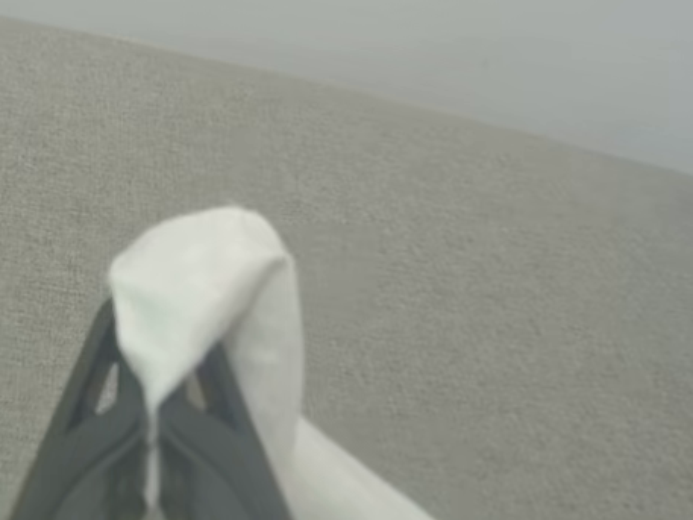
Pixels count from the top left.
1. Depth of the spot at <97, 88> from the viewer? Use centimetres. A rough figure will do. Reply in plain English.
From the lens, the spot at <97, 88> is about 34 cm away.
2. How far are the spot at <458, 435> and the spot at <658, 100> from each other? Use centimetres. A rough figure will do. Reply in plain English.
The spot at <458, 435> and the spot at <658, 100> are 57 cm apart.
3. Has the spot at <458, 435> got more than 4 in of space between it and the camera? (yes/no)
Yes.
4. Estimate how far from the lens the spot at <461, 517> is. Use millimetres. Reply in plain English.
In camera coordinates, the spot at <461, 517> has a depth of 229 mm.
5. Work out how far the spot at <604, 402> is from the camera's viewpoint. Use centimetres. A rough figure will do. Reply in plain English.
The range from the camera to the spot at <604, 402> is 29 cm.
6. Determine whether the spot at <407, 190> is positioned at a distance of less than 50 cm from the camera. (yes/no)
Yes.
